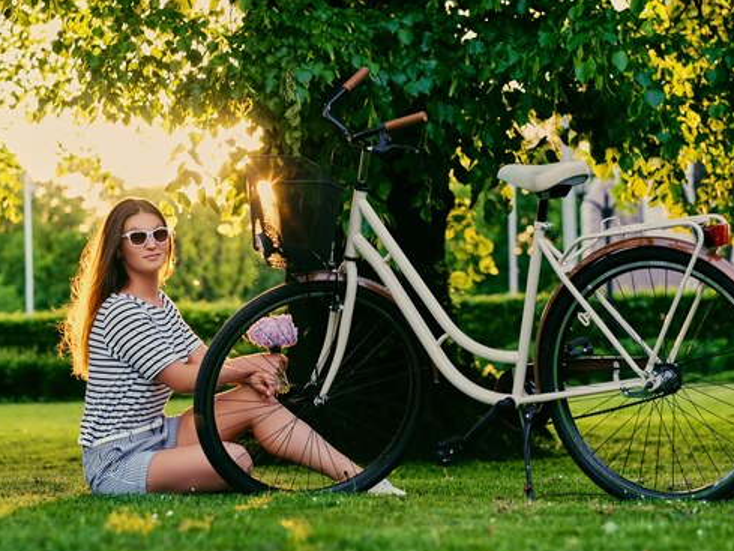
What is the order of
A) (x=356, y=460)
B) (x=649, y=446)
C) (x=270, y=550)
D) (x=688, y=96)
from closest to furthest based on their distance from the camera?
1. (x=270, y=550)
2. (x=356, y=460)
3. (x=688, y=96)
4. (x=649, y=446)

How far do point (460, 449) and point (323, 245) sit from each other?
0.94 m

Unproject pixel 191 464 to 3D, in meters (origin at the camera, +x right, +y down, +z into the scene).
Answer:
(-0.69, 0.74, 5.55)

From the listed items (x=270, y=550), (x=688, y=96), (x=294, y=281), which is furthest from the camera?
(x=688, y=96)

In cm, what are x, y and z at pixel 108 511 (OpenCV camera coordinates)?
(-88, 81, 483)

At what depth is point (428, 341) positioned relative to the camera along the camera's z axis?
18.0 ft

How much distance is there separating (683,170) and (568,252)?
181 inches

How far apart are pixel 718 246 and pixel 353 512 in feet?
5.41

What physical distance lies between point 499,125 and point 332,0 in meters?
1.45

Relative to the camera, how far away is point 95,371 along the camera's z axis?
19.0 ft

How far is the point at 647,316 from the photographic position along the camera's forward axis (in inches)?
888

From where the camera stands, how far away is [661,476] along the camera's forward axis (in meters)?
8.08

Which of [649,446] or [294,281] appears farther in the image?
[649,446]

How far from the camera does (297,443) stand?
18.6ft

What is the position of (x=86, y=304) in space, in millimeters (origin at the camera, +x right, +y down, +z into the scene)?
(-1170, 119, 5884)

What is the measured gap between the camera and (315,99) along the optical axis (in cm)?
765

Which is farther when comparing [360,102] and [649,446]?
[649,446]

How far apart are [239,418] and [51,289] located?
49.3 metres

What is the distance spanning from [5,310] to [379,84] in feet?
163

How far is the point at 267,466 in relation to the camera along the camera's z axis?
873cm

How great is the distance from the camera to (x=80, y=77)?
317 inches

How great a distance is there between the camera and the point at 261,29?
24.6 feet

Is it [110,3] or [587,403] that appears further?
[110,3]
